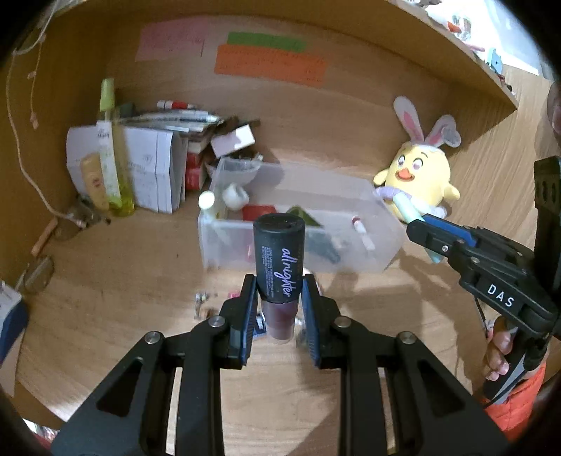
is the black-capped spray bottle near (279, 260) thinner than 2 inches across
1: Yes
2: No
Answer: 1
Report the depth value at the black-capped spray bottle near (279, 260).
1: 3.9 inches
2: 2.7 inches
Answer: 1
